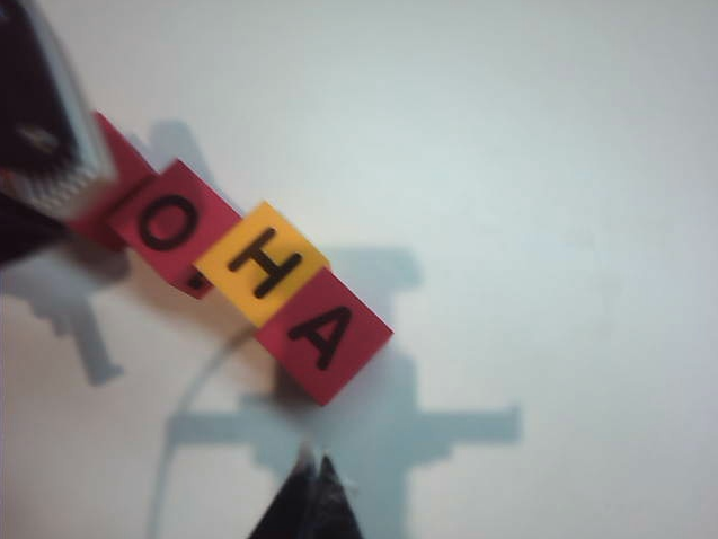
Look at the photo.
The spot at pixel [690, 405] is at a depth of 29.7 centimeters.
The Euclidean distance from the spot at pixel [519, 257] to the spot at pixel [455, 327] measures 6.0 centimeters.
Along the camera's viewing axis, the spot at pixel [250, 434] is 29.4 centimeters out.
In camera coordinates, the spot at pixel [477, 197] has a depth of 32.8 centimeters.
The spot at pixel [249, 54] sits 35.3 centimeters from the camera.
